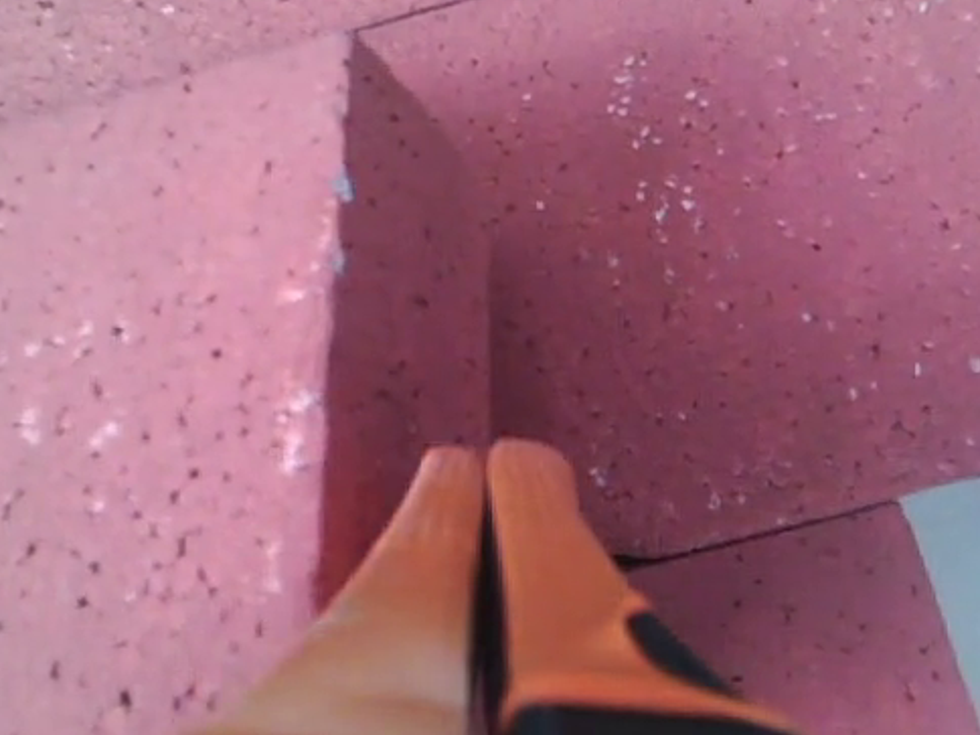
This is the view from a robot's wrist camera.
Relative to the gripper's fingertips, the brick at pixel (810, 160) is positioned 64mm to the right, 20mm up and 91mm forward.
